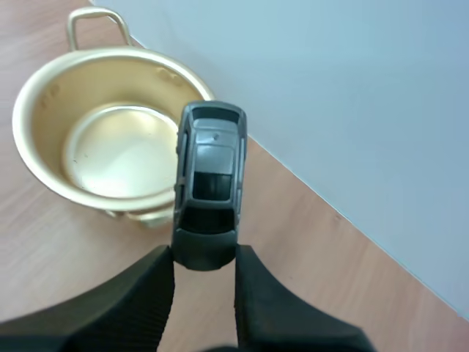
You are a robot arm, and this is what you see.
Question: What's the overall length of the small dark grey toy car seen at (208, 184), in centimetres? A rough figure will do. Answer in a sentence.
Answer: Measured along its longest side, the small dark grey toy car seen at (208, 184) is about 7 cm.

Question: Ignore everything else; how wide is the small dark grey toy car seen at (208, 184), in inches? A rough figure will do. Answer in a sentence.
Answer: The physical width of the small dark grey toy car seen at (208, 184) comes out to 1 in.

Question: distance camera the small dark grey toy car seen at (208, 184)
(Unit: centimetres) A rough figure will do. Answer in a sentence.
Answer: Measured from the camera, the small dark grey toy car seen at (208, 184) is 11 cm away.

